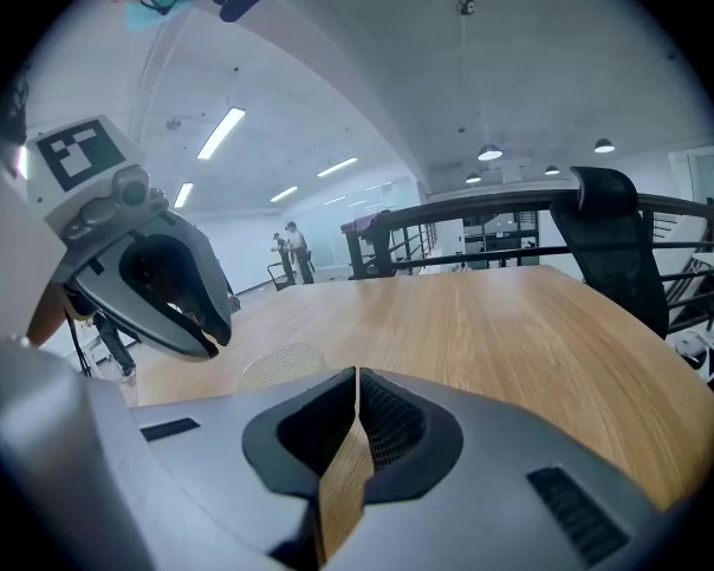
Tell me the distance from the camera to the spot at pixel (x=320, y=237).
A: 2.77 m
B: 5.75 m
C: 1.33 m
B
which of the spot at pixel (x=432, y=143) and the spot at pixel (x=511, y=241) does the camera see from farther away
A: the spot at pixel (x=432, y=143)
B: the spot at pixel (x=511, y=241)
B
More than 0.3 m between the camera and the spot at pixel (x=458, y=215)?
A: No
B: Yes
B
